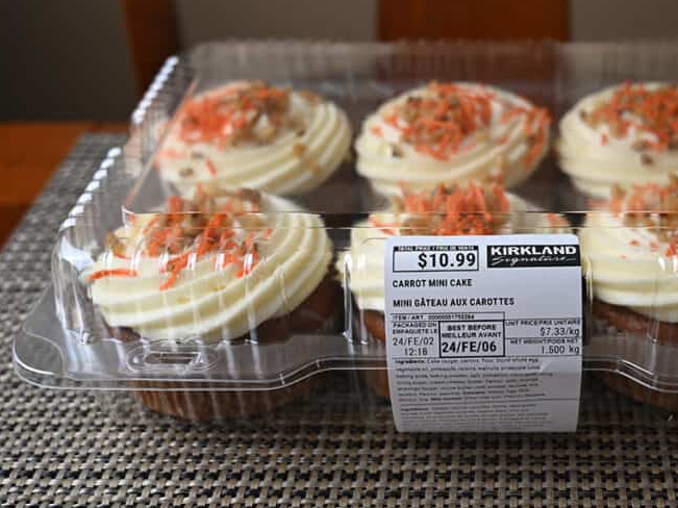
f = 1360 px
Question: If I'm looking through this camera, how far away is the mini carrot cake at x=215, y=284?
a) 13 inches
b) 5 inches
c) 8 inches
d) 22 inches
Answer: d

Question: Determine the distance from the plastic clamshell container at x=334, y=214 to the white product label at x=484, y=332.
a) 6 inches
b) 4 inches
Answer: b

Question: Quick check: width of the mini carrot cake at x=215, y=284?
a) 7 inches
b) 4 inches
c) 12 inches
d) 22 inches
Answer: b

